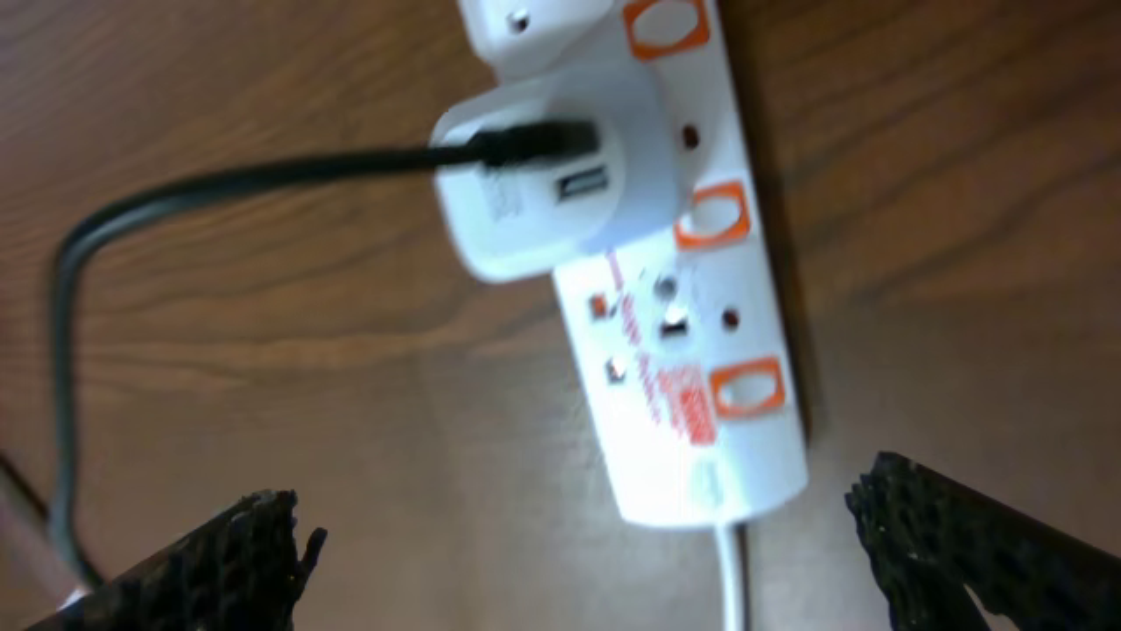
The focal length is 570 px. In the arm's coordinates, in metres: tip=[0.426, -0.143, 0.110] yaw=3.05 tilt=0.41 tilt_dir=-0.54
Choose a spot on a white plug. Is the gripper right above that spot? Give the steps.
White plug: pixel (535, 218)
Where the gripper would land: (666, 351)
Error right in the picture ≈ -0.030 m
Error up in the picture ≈ 0.043 m
Picture right, in the arm's axes = (cos(yaw), sin(yaw)) = (cos(3.05), sin(3.05)) = (-0.996, 0.091)
Picture up, in the arm's axes = (-sin(yaw), cos(yaw)) = (-0.091, -0.996)
Move = error right * picture right + error up * picture up = -0.030 * (-0.996, 0.091) + 0.043 * (-0.091, -0.996) = (0.026, -0.046) m
Target = tip + move = (0.426, -0.143) + (0.026, -0.046) = (0.452, -0.189) m
Distance to move = sqrt(0.026^2 + (-0.046)^2) = 0.053 m
Lined up (within 0.02 m)? 0.053 >= 0.02, so no
